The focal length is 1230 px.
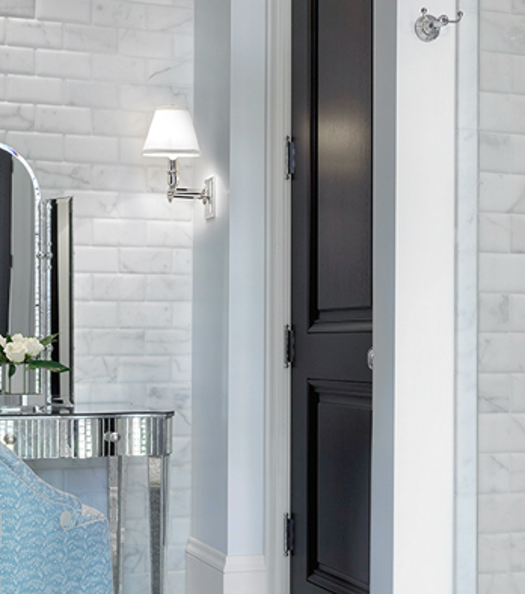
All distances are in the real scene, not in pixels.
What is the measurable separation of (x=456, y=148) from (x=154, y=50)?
1.76m

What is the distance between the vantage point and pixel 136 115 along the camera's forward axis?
4473 millimetres

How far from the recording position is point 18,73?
14.2ft

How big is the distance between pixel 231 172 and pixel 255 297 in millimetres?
430

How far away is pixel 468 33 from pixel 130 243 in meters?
1.78

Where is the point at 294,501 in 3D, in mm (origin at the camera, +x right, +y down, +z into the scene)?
(105, 658, 4041)

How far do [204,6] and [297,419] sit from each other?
154 centimetres

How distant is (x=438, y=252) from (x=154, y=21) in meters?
1.89

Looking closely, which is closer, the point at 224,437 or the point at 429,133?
the point at 429,133

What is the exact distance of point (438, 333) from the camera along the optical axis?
3070 mm

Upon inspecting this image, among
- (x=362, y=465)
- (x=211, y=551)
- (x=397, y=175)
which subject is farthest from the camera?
(x=211, y=551)

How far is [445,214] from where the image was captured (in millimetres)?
3074

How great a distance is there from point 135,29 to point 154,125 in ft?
1.39

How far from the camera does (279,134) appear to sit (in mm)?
4125

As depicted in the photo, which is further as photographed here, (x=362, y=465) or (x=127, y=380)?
(x=127, y=380)

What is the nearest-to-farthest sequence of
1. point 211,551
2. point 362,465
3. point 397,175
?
point 397,175
point 362,465
point 211,551

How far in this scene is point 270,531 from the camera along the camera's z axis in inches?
163

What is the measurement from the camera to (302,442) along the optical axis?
3983 millimetres

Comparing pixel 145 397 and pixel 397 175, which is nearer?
pixel 397 175

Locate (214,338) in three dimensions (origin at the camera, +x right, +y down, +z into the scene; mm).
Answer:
(-164, 142, 4277)

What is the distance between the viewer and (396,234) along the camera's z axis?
119 inches

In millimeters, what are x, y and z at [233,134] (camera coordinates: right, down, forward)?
(-100, -551, 4161)

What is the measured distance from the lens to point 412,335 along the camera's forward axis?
3.05m
